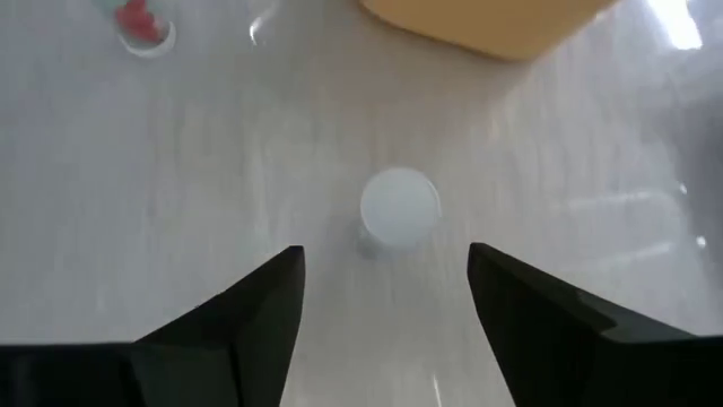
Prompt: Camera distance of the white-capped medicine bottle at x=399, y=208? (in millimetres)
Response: Roughly 112 millimetres from the viewpoint.

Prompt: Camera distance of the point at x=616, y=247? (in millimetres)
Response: Roughly 178 millimetres from the viewpoint.

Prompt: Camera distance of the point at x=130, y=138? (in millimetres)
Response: Roughly 180 millimetres from the viewpoint.

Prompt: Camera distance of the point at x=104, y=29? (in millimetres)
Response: Roughly 194 millimetres from the viewpoint.

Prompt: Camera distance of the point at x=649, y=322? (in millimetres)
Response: Roughly 63 millimetres from the viewpoint.

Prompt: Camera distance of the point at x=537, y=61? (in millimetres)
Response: Roughly 201 millimetres from the viewpoint.

